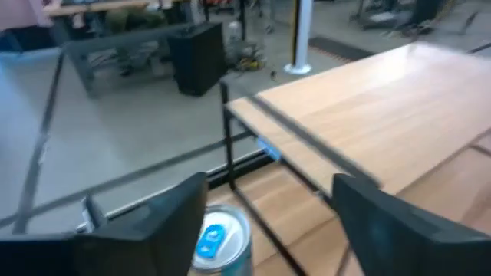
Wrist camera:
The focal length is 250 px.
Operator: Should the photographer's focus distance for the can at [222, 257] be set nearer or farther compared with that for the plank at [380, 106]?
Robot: nearer
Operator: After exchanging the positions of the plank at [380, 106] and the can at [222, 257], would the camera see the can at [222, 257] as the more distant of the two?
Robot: yes
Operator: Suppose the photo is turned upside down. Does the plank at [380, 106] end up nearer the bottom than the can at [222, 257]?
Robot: yes
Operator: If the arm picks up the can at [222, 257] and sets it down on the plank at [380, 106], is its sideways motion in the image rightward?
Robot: yes
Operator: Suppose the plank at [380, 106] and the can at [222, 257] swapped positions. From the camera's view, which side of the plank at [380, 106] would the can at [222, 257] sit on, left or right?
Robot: right
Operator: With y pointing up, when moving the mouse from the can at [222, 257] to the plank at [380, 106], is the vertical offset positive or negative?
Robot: positive
